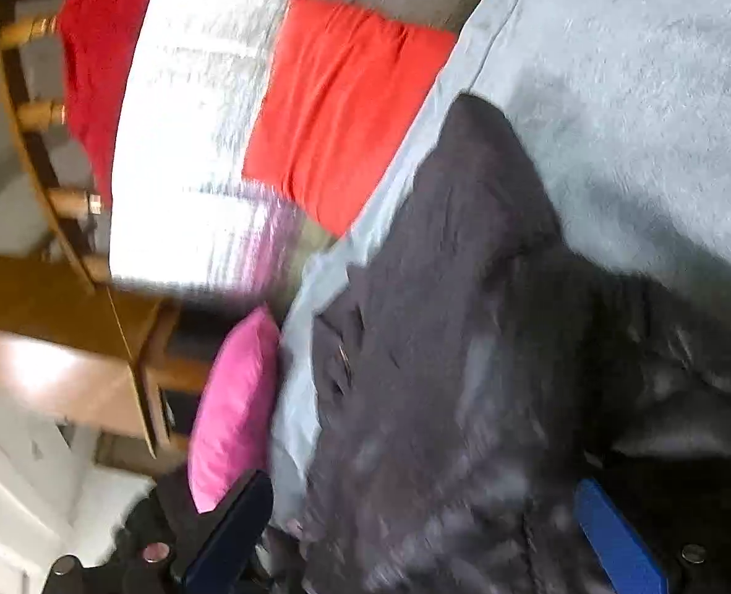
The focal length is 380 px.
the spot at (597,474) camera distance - 3.3in
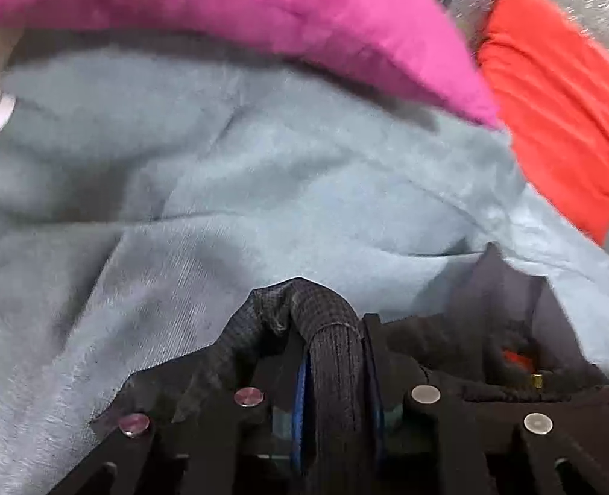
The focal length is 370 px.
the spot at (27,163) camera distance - 8.4in
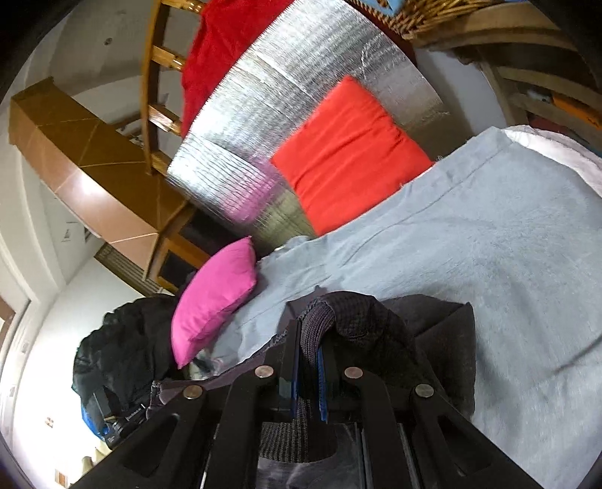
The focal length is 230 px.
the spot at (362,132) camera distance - 20.1in
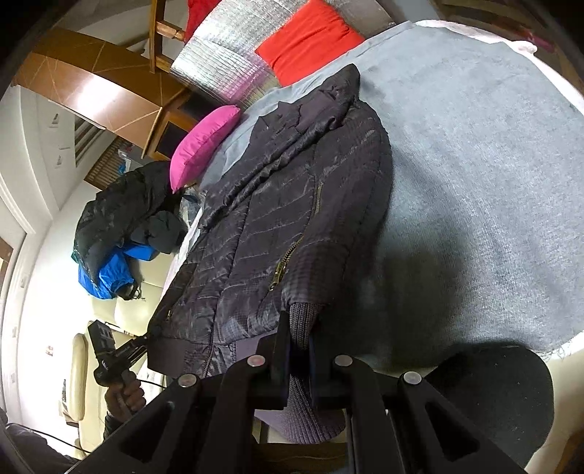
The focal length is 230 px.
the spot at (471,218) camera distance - 4.9in
